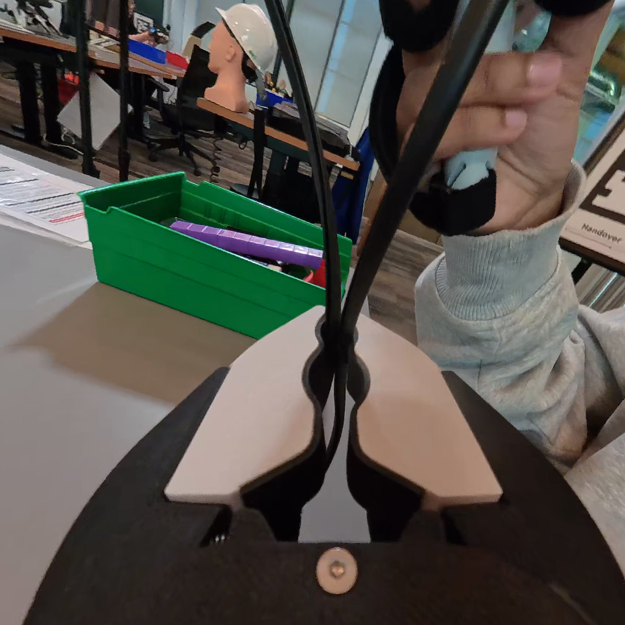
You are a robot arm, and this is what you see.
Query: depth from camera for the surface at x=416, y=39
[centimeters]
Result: 13.4 centimeters
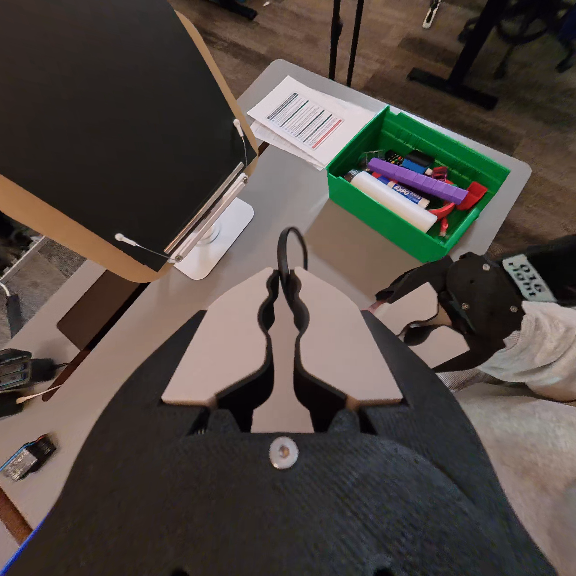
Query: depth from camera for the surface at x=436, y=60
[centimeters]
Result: 160.3 centimeters
